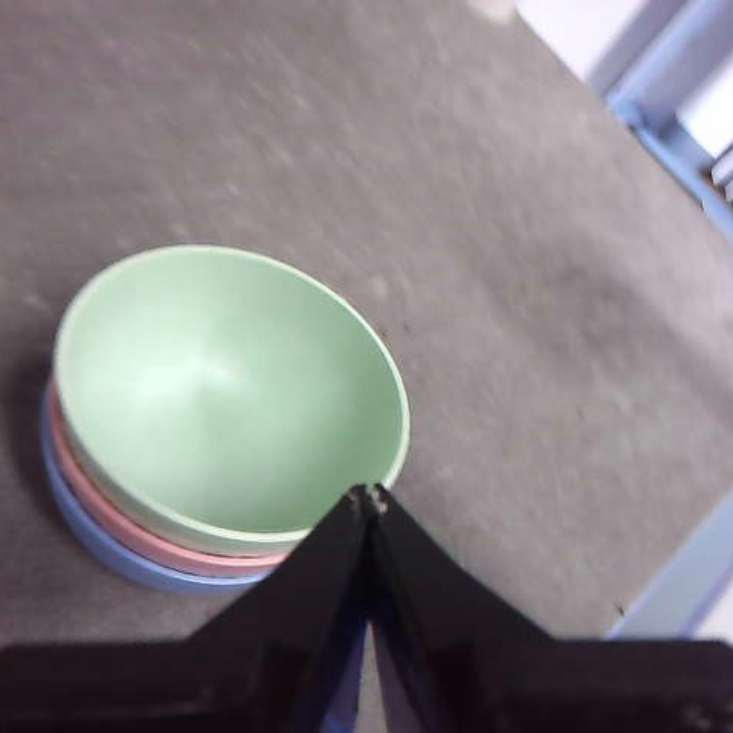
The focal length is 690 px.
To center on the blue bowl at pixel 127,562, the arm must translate left.
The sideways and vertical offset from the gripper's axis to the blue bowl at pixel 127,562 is 4 in to the left and 4 in down.
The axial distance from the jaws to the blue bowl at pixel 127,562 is 5 in.
